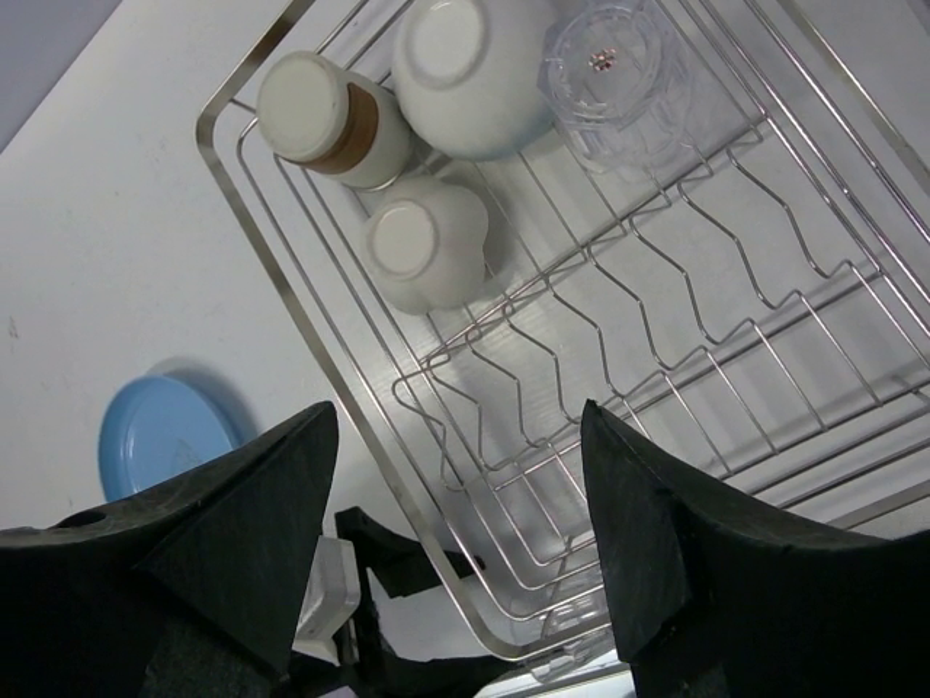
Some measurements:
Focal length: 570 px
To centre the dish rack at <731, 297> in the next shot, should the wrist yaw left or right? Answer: Right
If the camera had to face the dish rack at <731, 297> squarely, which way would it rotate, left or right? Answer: Right
